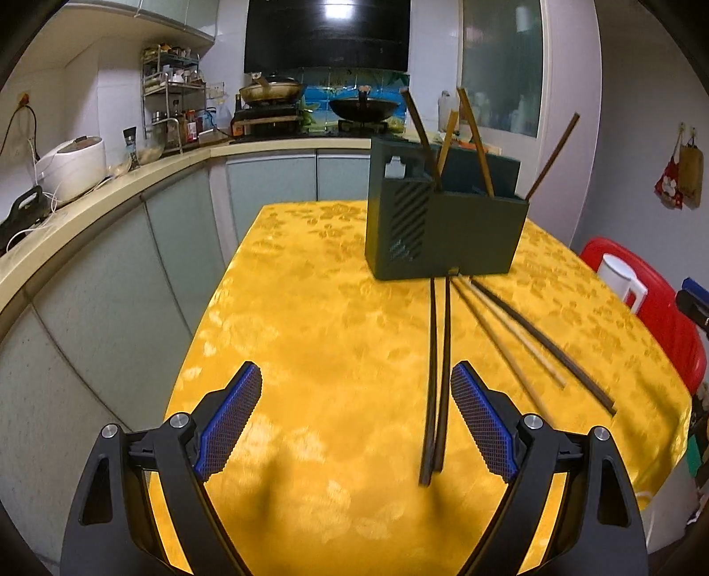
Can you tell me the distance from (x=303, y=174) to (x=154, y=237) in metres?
0.594

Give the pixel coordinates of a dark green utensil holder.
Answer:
(443,231)

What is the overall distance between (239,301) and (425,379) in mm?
213

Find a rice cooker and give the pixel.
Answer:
(71,166)

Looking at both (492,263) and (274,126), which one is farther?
(274,126)

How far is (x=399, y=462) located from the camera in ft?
0.518

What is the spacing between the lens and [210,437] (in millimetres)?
67

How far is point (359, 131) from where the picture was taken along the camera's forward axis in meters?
1.098

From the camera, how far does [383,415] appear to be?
0.189 m

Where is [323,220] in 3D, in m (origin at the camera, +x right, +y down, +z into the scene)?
(-0.055, -0.133, 0.483)

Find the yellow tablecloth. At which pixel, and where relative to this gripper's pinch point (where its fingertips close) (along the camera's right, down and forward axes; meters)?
[319,319], offset (-0.034, -0.009, 0.143)

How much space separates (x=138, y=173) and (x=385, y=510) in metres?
1.000

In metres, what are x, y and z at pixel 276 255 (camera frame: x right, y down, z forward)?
(-0.110, -0.055, 0.377)

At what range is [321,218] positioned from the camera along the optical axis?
49.1 cm

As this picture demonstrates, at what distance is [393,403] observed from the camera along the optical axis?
19.8 centimetres

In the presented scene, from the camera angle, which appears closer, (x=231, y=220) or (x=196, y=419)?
(x=196, y=419)

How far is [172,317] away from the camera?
71.7 cm

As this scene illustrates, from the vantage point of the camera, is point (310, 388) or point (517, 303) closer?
point (310, 388)

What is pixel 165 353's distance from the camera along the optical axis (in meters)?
0.657

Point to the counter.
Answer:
(111, 186)

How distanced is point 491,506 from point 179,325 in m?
0.922
